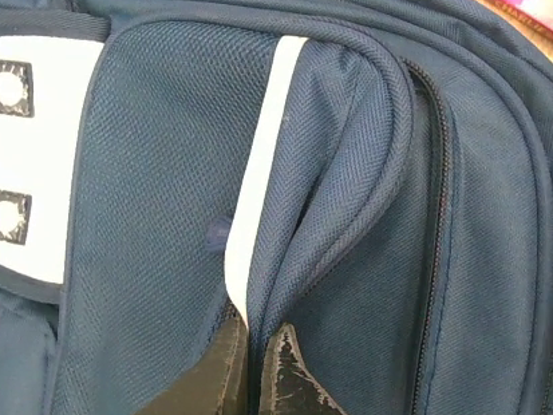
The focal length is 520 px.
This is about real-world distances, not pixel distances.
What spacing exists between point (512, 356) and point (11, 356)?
223 millimetres

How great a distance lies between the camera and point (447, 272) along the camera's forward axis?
7.08 inches

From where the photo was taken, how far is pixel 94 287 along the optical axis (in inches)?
8.93

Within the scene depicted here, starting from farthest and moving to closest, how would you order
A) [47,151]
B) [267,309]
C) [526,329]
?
[47,151] > [526,329] > [267,309]

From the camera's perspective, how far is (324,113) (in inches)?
5.98

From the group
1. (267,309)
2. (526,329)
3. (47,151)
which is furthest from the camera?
(47,151)

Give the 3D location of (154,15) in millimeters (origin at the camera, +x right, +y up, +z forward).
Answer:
(-47, 74, 207)

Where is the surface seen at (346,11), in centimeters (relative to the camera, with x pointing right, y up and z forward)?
(2.7, 7.4, 20.3)

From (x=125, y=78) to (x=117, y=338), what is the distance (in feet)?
0.353

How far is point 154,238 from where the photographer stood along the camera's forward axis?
211 mm

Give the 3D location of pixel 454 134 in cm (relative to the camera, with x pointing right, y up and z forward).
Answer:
(6.1, 2.5, 17.9)

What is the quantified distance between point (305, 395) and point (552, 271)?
0.130m

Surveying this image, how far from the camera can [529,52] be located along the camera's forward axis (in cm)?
18.7

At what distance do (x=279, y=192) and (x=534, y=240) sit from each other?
97 mm

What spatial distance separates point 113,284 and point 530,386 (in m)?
0.168

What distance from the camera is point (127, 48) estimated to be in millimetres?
209

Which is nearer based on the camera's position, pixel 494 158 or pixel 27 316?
pixel 494 158

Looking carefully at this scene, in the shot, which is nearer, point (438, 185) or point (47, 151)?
point (438, 185)

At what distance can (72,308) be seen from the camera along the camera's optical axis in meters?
0.233

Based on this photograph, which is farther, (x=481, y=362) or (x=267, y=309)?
(x=481, y=362)

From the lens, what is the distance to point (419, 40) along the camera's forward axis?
19.4 cm

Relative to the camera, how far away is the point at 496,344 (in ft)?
0.580

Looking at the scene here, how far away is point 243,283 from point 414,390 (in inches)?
3.49
